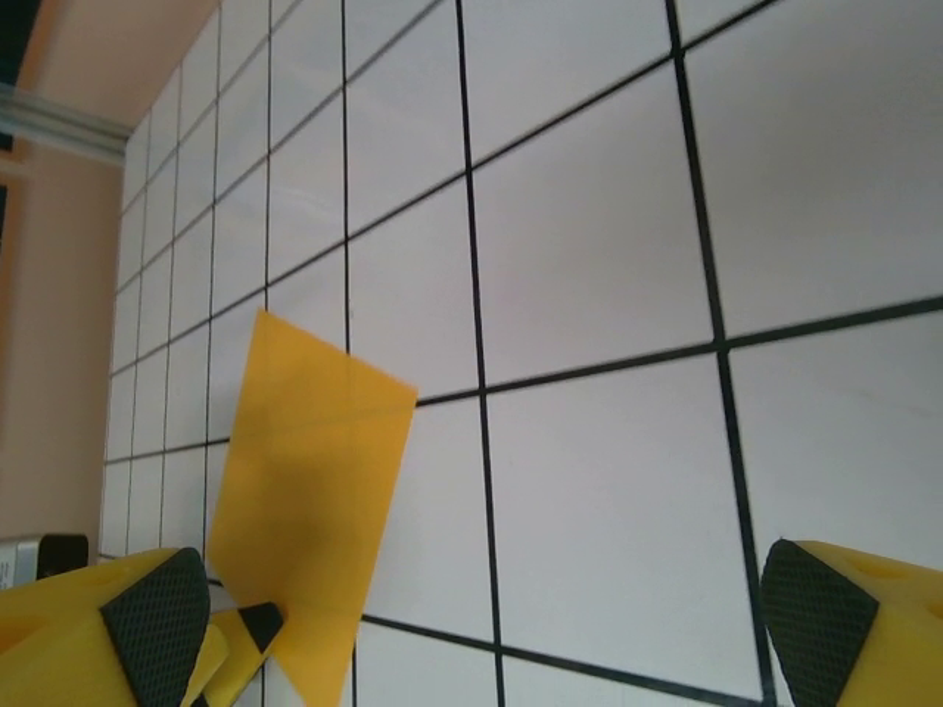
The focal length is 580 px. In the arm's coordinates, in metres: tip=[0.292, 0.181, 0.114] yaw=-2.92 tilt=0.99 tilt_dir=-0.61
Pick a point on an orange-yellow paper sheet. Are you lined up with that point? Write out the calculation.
Orange-yellow paper sheet: pixel (321, 419)
Where the gripper would land, going straight down: (745, 528)
Offset right in the image ≈ -0.228 m
Offset up in the image ≈ 0.050 m
Image right, in the arm's axes = (cos(yaw), sin(yaw)) = (cos(-2.92), sin(-2.92)) = (-0.976, -0.220)
Image up, in the arm's axes = (-sin(yaw), cos(yaw)) = (0.220, -0.976)
Move = offset right · image right + offset up · image up = -0.228 · (-0.976, -0.220) + 0.050 · (0.220, -0.976) = (0.234, 0.001) m
Target = tip + move = (0.292, 0.181) + (0.234, 0.001) = (0.526, 0.182) m
Distance to move = √(0.234² + 0.001²) = 0.234 m
Lined up (within 0.02 m)? 0.234 ≥ 0.02, so no
